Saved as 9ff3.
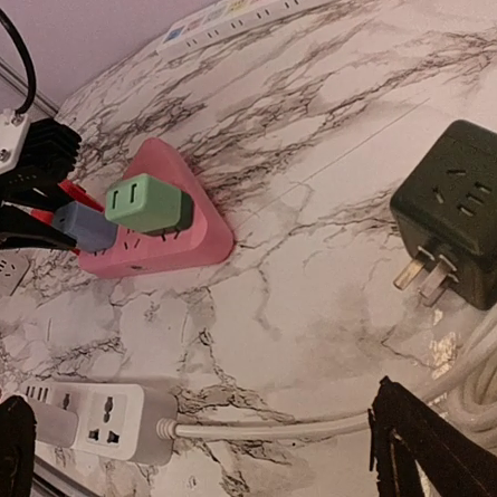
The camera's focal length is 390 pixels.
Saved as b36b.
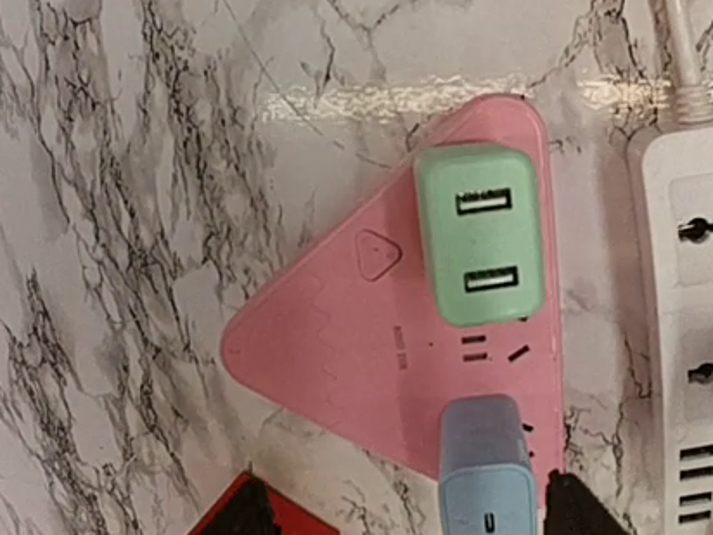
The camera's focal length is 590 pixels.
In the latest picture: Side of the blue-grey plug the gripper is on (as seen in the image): left
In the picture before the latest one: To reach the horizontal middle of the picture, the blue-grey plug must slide right.
